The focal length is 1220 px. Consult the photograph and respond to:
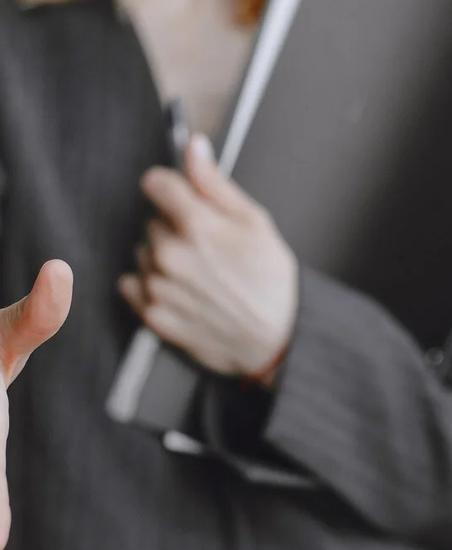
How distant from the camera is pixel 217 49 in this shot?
0.49 m

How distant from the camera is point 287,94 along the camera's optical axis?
18.5 inches

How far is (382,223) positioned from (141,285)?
0.11 meters

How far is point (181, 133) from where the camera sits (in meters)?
0.45

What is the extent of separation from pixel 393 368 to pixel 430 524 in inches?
2.7

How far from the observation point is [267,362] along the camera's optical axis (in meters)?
0.48

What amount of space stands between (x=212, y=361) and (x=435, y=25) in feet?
0.52

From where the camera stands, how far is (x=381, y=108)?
1.60 feet

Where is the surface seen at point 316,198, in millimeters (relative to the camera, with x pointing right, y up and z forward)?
(37, 31, 502)

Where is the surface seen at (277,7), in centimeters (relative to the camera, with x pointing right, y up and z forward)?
(2, 10, 45)

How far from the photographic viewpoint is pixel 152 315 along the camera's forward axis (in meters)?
0.46

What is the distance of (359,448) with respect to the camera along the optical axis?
484 mm

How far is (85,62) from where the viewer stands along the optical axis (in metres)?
0.46

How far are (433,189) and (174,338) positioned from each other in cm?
13

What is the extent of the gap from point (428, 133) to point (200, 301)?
119mm

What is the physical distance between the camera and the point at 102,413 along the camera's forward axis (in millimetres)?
457

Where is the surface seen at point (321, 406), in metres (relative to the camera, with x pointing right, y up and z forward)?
(0.04, -0.05, 0.47)

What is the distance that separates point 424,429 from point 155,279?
132mm
